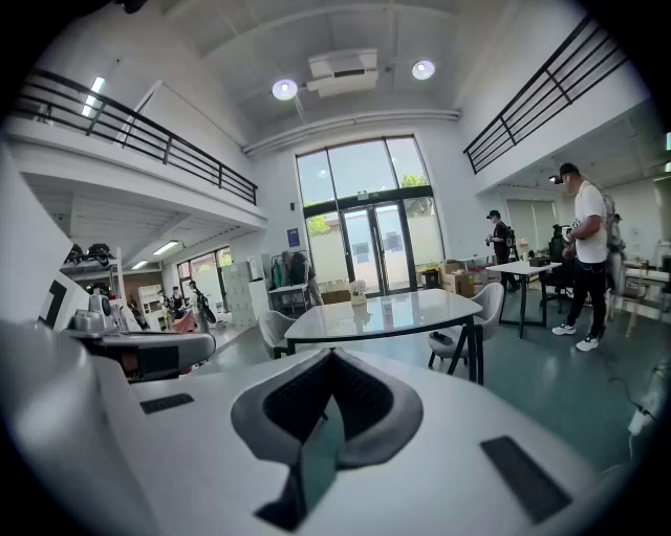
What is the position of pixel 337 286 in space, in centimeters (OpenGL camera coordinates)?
(6.1, -36.5, -404.8)

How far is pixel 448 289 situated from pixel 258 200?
17.071ft

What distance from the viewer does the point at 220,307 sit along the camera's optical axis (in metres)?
4.424

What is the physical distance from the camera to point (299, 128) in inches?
124.16

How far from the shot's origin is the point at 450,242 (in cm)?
335.9

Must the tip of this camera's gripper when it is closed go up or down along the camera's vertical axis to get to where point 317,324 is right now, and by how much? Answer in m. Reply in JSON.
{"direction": "down", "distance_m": 0.277}

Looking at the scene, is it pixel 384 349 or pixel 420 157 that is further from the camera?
pixel 420 157

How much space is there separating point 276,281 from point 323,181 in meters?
2.888

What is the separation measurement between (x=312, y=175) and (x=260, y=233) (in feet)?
7.053

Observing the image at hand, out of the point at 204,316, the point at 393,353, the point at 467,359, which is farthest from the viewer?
the point at 204,316

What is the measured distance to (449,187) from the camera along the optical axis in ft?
10.618

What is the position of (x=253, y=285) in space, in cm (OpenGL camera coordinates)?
(-196.6, -31.6, -357.1)

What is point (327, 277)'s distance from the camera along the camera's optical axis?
4089mm

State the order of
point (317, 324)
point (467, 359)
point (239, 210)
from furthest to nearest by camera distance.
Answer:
1. point (239, 210)
2. point (467, 359)
3. point (317, 324)

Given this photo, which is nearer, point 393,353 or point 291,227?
point 393,353

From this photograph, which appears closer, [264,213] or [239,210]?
[239,210]

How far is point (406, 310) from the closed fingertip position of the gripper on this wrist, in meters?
0.945

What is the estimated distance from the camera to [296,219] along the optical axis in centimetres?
379.3

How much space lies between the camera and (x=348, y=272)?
399.0 cm

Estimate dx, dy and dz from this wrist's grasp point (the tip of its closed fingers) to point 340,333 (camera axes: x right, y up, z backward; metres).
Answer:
(0.036, -0.265, -0.682)

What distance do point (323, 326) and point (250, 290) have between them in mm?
3342

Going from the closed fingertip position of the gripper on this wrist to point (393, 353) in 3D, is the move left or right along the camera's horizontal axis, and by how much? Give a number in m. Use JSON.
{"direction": "right", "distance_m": 0.676}

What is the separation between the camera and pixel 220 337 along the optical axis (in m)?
3.114

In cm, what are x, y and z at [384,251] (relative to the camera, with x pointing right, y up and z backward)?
(124.1, 51.2, -384.7)

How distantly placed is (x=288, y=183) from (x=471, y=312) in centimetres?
443.4

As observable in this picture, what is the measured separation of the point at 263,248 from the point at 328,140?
134.00 inches

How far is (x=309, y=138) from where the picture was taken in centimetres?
353.3
